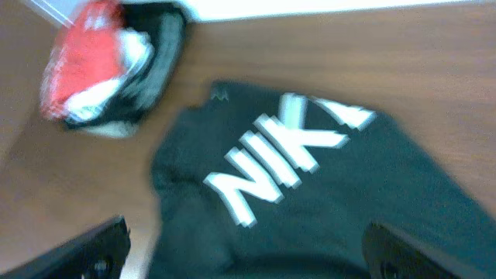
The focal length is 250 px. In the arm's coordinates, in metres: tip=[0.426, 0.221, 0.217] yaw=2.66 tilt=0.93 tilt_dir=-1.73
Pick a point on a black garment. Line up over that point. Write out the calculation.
Black garment: at (377, 182)
Where the gripper would land: (325, 247)
Offset right in the image ~ 0.067 m
Offset up in the image ~ 0.069 m
Image right, in the arm's axes = (cos(yaw), sin(yaw)) = (cos(2.66), sin(2.66)) = (-0.886, 0.463)
Image up, in the arm's axes = (-sin(yaw), cos(yaw)) = (-0.463, -0.886)
Move = offset right * image right + offset up * image up = 0.067 * (-0.886, 0.463) + 0.069 * (-0.463, -0.886) = (-0.091, -0.030) m
New position = tip + move = (0.426, 0.221) + (-0.091, -0.030) = (0.335, 0.191) m
Distance to move = sqrt((-0.091)**2 + (-0.030)**2) = 0.096 m
Already lined up (within 0.02 m)? 0.096 >= 0.02, so no
